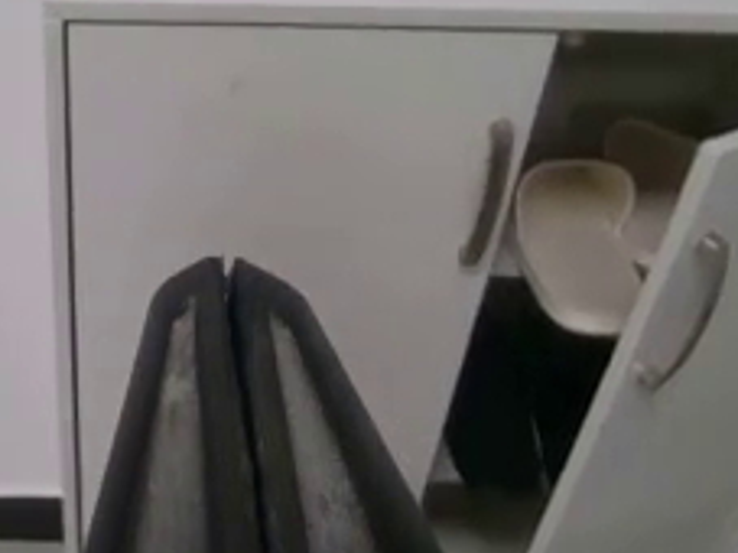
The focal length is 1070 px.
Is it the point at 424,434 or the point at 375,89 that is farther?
the point at 424,434

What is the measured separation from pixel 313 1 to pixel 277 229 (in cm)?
13.2

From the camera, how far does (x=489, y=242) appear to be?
0.638m

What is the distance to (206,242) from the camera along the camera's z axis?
1.946 feet

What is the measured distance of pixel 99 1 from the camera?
490 millimetres

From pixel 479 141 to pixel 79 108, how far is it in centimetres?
21.1

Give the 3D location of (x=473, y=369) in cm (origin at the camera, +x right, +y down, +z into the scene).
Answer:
(8.3, 8.0, 94.1)

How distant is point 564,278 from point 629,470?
0.129 m

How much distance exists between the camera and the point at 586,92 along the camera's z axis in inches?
35.57

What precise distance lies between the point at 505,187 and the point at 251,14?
0.175 meters

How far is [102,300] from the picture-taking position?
602 mm

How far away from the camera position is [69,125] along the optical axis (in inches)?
20.34

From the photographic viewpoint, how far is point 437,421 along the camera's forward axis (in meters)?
0.729

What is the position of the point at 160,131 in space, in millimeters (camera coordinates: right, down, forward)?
(-107, -74, 543)

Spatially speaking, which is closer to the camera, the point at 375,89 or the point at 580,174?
the point at 375,89

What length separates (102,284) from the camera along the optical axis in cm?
59.4

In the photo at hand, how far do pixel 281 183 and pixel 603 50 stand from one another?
1.309ft

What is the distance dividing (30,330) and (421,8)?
0.569 meters

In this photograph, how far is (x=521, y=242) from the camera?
29.45 inches

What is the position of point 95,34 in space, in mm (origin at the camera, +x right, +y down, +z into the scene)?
(-130, -116, 501)
